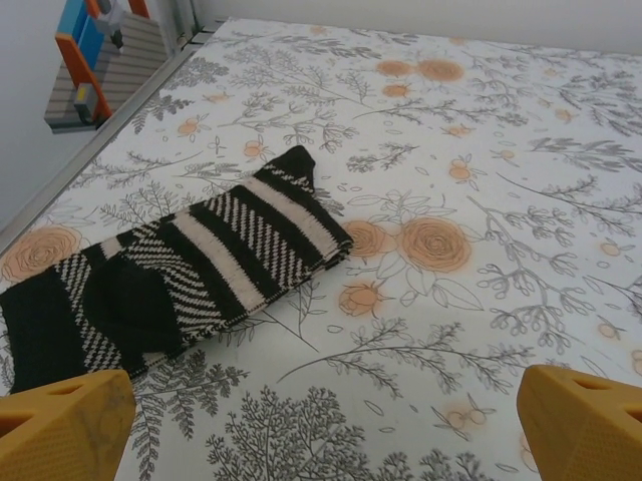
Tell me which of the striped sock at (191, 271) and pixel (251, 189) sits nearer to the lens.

The striped sock at (191, 271).

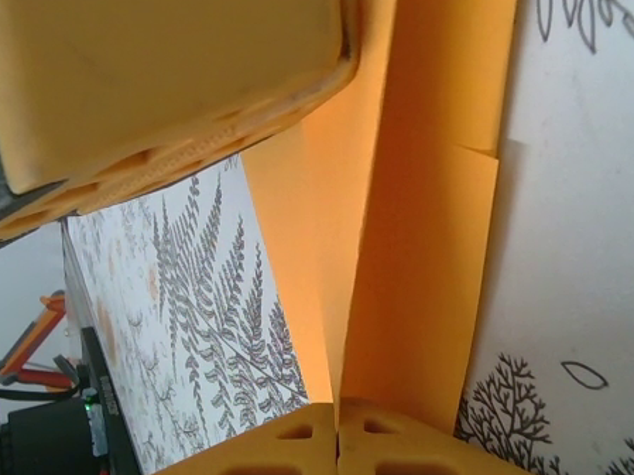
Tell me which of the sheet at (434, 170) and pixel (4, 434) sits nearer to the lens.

The sheet at (434, 170).

